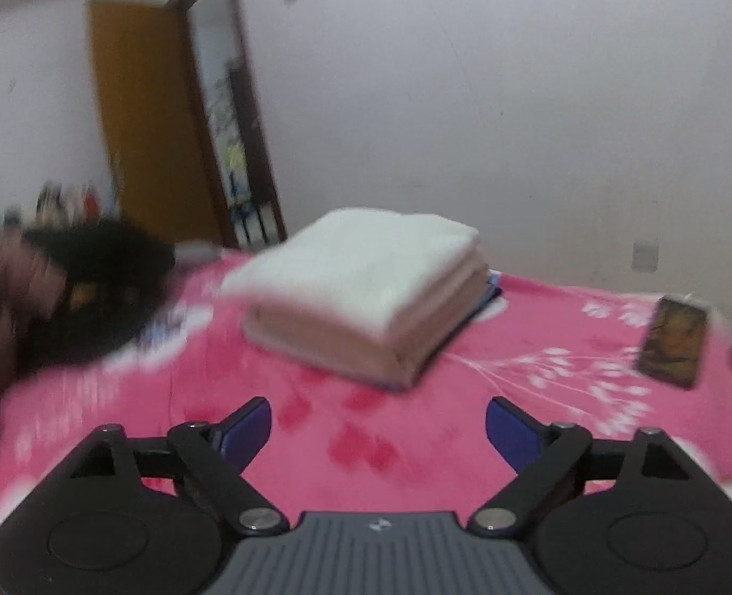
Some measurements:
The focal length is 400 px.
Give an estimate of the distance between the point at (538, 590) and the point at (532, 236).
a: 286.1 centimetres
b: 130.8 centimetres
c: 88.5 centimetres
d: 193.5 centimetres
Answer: b
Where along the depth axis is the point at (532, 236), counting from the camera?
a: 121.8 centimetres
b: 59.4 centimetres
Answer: a
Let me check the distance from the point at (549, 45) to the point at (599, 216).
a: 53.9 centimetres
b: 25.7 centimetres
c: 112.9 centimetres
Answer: a
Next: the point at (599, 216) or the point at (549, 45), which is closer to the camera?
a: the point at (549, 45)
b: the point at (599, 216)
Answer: a
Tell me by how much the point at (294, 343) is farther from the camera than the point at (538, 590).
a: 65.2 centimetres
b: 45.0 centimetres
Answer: b
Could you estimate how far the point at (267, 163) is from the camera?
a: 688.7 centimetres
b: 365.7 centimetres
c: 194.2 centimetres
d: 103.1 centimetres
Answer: c
